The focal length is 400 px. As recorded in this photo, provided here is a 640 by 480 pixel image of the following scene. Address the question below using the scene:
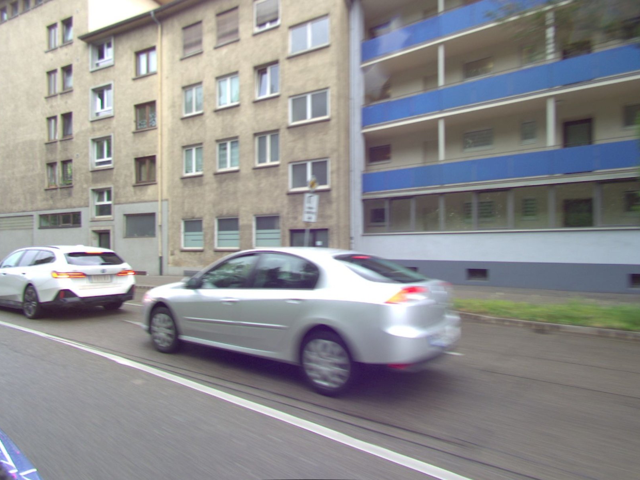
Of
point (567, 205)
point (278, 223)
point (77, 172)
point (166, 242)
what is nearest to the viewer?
point (567, 205)

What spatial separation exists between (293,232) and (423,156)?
6009 millimetres

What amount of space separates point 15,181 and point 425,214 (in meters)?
26.0

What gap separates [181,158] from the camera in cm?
1936

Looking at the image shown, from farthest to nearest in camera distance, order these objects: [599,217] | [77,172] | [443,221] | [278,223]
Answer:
[77,172] → [278,223] → [443,221] → [599,217]

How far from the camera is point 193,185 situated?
18.9 m

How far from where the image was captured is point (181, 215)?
19282 millimetres

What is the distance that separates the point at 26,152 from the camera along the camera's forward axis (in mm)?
25192

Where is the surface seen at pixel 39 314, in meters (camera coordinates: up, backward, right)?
(-1.46, -7.95, -5.67)

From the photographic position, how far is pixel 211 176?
60.2 ft

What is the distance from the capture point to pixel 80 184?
74.7 ft

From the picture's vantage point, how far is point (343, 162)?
1577cm

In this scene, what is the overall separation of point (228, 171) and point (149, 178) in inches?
217

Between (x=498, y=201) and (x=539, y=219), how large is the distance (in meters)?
1.45

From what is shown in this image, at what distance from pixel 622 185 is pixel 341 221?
903 centimetres

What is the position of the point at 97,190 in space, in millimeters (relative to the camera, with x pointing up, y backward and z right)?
(2724, -22340, -12597)

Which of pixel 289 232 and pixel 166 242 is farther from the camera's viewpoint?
pixel 166 242

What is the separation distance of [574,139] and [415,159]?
5.44 meters

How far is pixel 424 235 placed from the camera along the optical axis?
48.3 feet

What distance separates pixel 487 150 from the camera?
14.7m

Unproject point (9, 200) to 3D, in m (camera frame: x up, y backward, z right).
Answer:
(2.56, -25.89, -20.51)

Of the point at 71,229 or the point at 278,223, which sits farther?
the point at 71,229
